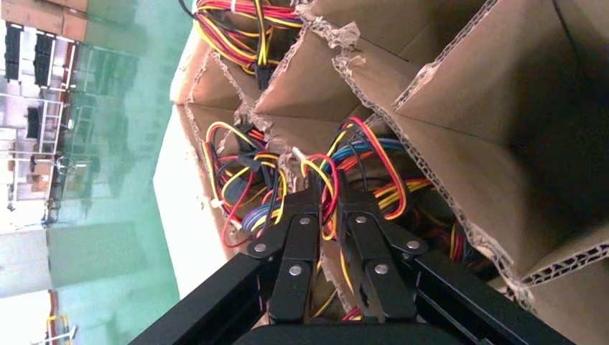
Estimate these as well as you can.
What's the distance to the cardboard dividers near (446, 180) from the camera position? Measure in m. Somewhere near 0.141 metres.
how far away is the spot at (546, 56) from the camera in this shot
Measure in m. It's about 0.180 metres away.
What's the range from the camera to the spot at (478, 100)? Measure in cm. That's 18.8 centimetres.
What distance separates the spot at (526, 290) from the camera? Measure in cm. The spot at (526, 290) sits about 11.4 centimetres away.
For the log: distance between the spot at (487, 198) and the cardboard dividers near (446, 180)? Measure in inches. My estimate is 1.4 inches.
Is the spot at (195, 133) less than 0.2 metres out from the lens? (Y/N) N.
